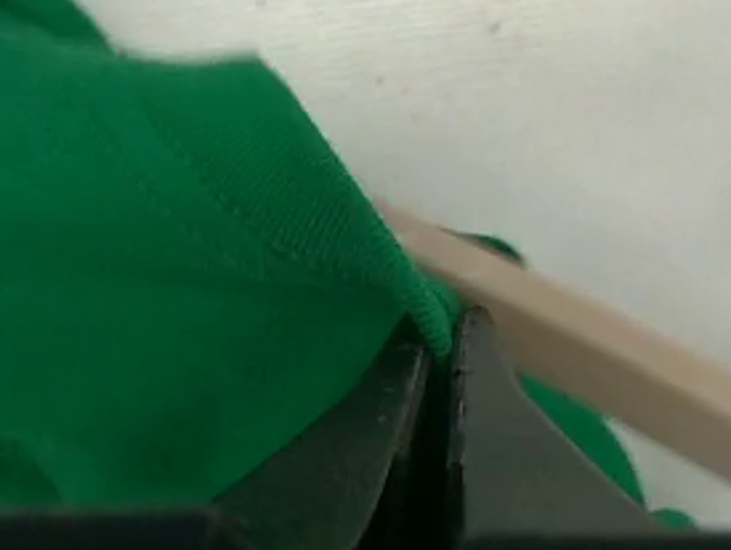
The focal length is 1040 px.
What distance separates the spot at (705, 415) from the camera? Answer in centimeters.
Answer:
15.2
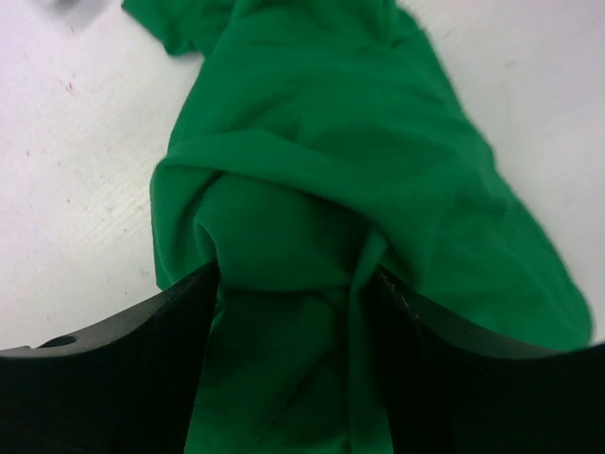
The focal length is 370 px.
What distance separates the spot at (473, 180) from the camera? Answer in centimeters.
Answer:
13.5
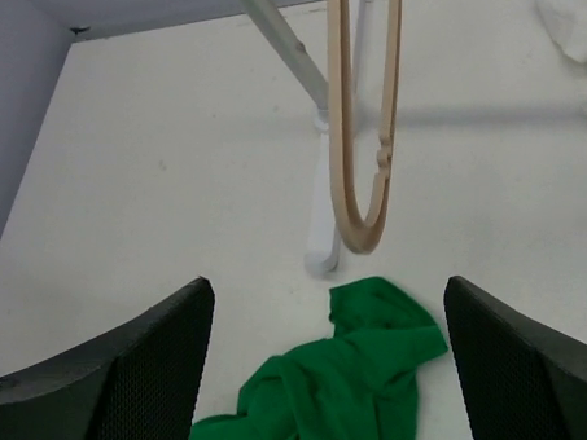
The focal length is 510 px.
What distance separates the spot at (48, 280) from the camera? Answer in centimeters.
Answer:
75.5
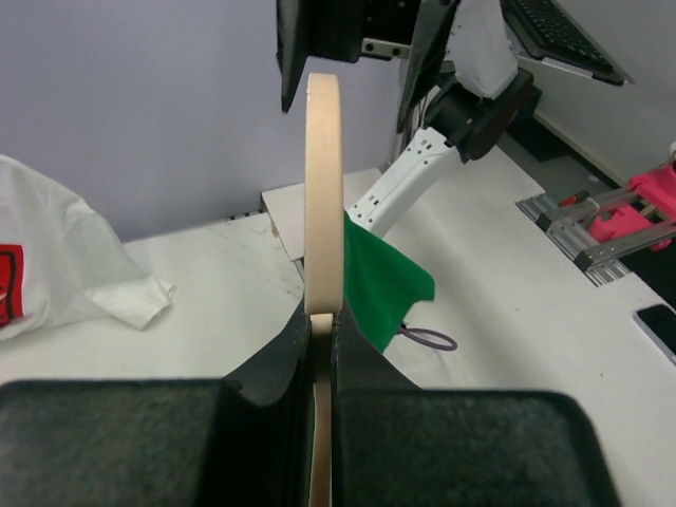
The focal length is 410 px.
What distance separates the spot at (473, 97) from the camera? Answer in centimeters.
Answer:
53.3
